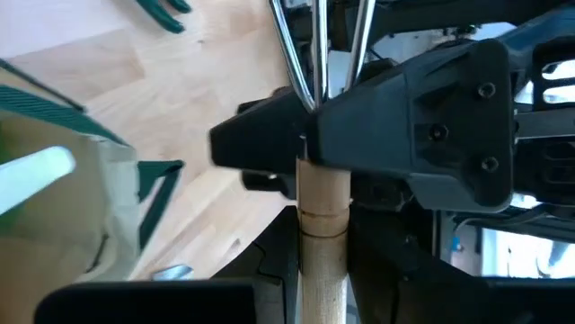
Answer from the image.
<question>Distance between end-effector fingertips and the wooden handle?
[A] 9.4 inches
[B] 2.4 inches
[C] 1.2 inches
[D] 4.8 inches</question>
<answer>C</answer>
